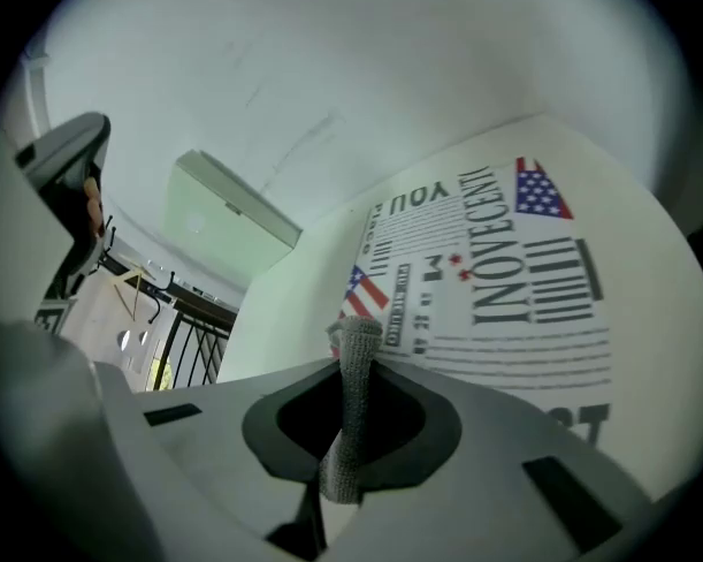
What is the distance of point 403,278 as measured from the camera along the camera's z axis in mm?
126

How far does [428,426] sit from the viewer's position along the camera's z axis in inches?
1.76

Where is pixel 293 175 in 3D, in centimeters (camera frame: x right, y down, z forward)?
(-11.4, -20.6, 30.2)

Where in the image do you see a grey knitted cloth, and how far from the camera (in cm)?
(352, 399), 8.8 cm

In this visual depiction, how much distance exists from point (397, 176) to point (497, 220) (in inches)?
8.65

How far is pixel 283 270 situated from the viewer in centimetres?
39.7

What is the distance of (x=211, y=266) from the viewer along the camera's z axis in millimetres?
665

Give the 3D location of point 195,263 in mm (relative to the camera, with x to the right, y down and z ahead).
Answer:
(-808, -86, 726)

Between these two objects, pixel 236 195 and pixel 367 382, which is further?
pixel 236 195

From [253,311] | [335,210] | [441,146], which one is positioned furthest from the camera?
[253,311]

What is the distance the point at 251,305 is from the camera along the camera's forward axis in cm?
44.9

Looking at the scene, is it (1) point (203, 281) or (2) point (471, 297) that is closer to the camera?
(2) point (471, 297)

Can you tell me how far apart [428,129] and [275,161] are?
273 millimetres

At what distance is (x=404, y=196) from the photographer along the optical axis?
168mm

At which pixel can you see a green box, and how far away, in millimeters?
(230, 220), 340 millimeters

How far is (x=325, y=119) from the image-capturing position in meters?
0.207

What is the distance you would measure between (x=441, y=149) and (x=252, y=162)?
0.347m

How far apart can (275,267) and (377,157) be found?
36.1 centimetres

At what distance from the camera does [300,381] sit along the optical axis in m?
0.074
